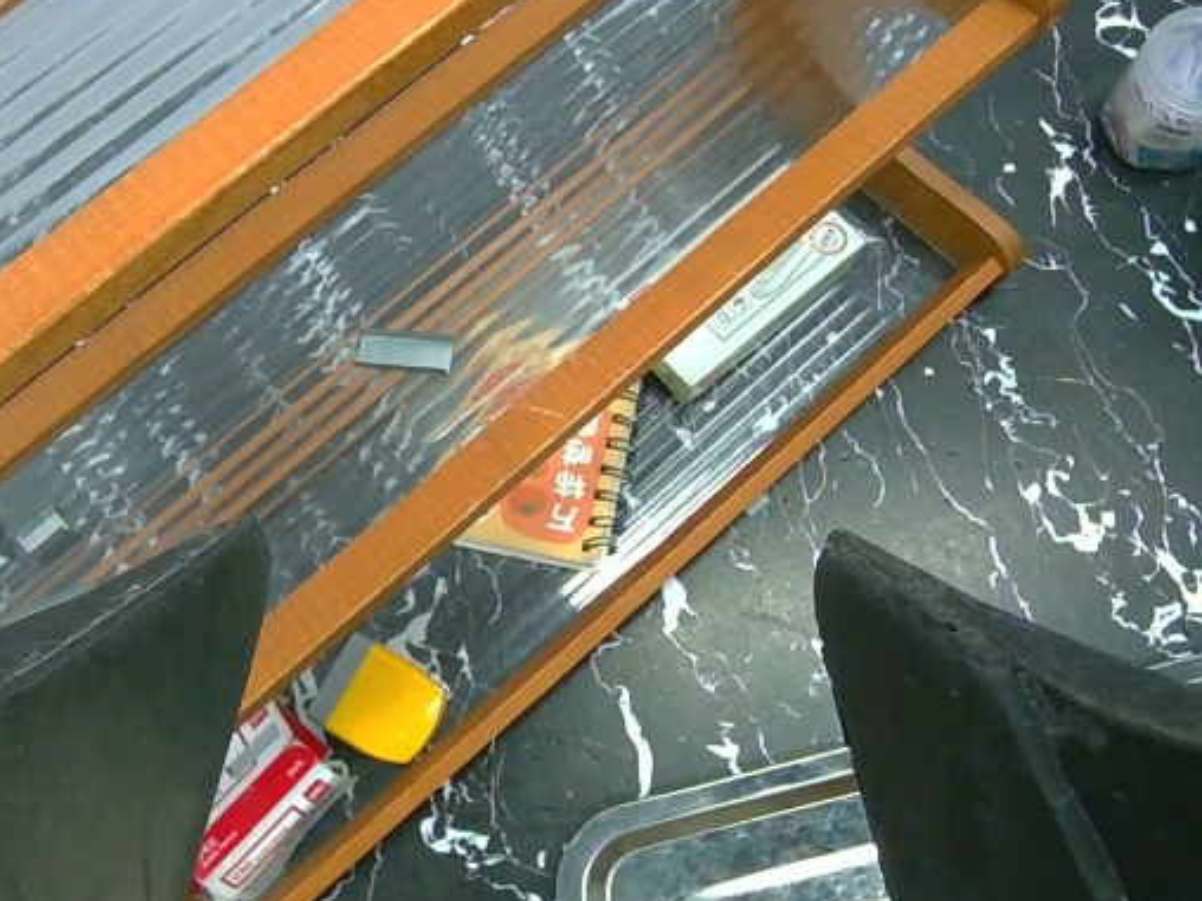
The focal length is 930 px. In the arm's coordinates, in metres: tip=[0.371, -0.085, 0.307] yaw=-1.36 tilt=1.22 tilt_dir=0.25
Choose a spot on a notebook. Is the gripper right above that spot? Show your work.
Notebook: pixel (554, 519)
Where the gripper would land: (602, 689)
Gap right in the image ≈ -0.021 m
Gap up in the image ≈ 0.076 m
Image right, in the arm's axes = (cos(yaw), sin(yaw)) = (cos(-1.36), sin(-1.36)) = (0.209, -0.978)
Image up, in the arm's axes = (-sin(yaw), cos(yaw)) = (0.978, 0.209)
Move = gap right × image right + gap up × image up = -0.021 × (0.209, -0.978) + 0.076 × (0.978, 0.209) = (0.070, 0.036) m
Target = tip + move = (0.371, -0.085) + (0.070, 0.036) = (0.441, -0.049) m
Length of the move = √(0.070² + 0.036²) = 0.079 m
Lined up (within 0.02 m)? 0.079 ≥ 0.02, so no
